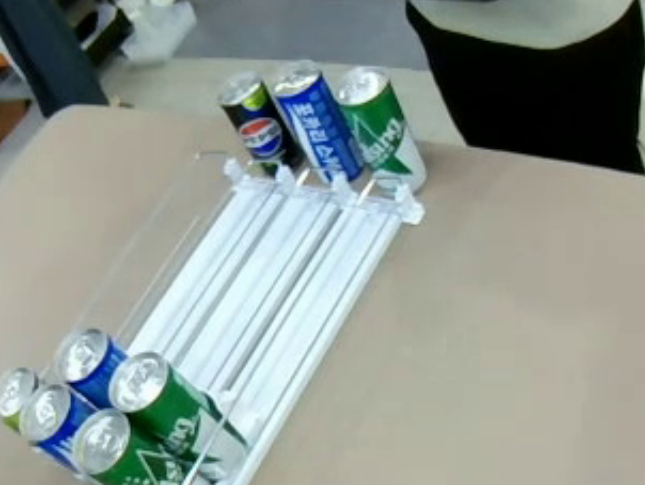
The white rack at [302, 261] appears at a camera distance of 77cm.
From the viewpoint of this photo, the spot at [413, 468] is 59cm away.
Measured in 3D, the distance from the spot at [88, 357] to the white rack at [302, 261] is 25cm.
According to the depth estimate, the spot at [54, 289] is 92cm from the camera.
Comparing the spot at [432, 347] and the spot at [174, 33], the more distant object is the spot at [174, 33].
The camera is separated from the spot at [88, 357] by 60cm.
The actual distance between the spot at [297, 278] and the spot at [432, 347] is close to 17cm.
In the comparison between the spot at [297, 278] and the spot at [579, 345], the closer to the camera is the spot at [579, 345].
